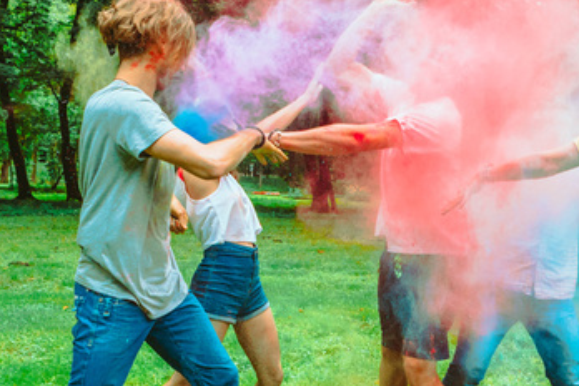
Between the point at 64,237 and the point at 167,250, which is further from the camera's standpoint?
the point at 64,237

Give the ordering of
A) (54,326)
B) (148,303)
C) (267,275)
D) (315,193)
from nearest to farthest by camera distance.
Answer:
(148,303)
(54,326)
(267,275)
(315,193)

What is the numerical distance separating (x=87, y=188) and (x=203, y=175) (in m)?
0.56

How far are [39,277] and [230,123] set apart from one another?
790cm

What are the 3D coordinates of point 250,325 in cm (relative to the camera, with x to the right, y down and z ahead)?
(-21, 73, 394)

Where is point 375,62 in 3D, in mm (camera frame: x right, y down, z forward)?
(459, -688, 3816)

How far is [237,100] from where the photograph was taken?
13.8 feet

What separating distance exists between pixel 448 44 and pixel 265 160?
4.27 ft

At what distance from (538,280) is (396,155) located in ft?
3.74

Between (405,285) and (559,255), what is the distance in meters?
1.02

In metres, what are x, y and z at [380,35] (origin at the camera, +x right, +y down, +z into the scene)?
(0.47, -0.79, 3.66)

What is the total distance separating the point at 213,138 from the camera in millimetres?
3939

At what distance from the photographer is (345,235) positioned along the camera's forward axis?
1894cm

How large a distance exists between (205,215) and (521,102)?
196cm

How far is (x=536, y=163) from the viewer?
9.66ft

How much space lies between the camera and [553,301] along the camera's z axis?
12.6 ft

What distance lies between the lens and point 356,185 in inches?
228

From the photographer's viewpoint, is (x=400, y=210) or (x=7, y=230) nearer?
(x=400, y=210)

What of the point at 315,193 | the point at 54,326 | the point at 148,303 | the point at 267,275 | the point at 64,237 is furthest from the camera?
the point at 315,193

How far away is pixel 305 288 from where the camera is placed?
33.0ft

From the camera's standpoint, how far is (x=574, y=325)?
3.89 m

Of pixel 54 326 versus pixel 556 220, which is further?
pixel 54 326

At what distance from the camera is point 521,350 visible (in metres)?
6.50
